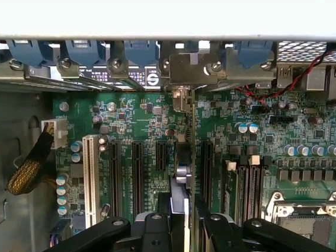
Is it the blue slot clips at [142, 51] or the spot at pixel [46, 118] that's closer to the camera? The blue slot clips at [142, 51].
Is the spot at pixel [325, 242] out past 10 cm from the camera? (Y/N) Y.
